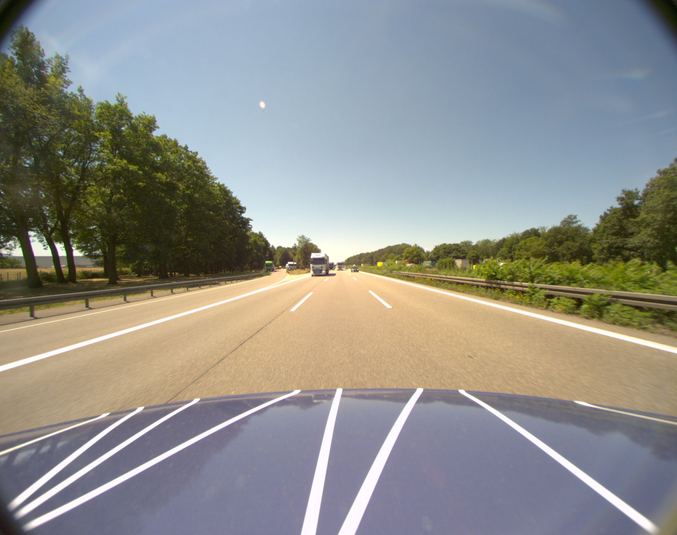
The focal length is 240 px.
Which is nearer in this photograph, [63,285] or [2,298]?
[2,298]

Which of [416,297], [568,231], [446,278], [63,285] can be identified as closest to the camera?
[416,297]

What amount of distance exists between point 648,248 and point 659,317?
5157 cm

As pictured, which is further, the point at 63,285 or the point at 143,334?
the point at 63,285

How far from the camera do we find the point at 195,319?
8.18 meters

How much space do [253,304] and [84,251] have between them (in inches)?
2224

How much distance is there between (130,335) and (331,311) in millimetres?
5923

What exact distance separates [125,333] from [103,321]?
3011 millimetres

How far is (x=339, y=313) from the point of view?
335 inches

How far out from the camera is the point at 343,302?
35.7 feet

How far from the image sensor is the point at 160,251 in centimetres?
2820

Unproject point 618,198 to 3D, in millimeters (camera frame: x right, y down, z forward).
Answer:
(53404, -13811, 45628)

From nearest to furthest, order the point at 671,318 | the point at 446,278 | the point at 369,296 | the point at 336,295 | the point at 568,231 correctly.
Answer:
the point at 671,318
the point at 369,296
the point at 336,295
the point at 446,278
the point at 568,231

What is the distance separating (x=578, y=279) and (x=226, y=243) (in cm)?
4820

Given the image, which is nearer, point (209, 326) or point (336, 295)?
point (209, 326)

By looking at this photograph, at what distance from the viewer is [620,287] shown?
21.2ft

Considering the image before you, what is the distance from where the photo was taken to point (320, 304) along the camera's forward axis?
10.5 m

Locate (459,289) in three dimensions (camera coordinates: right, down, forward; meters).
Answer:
(6.66, 1.09, 13.21)

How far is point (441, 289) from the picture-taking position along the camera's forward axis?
48.8 ft

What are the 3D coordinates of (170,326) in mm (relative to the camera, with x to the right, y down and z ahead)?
(-5169, 1728, 7272)

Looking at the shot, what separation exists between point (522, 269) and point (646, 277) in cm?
341

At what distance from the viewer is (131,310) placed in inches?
416

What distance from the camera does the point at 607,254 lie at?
47052 mm
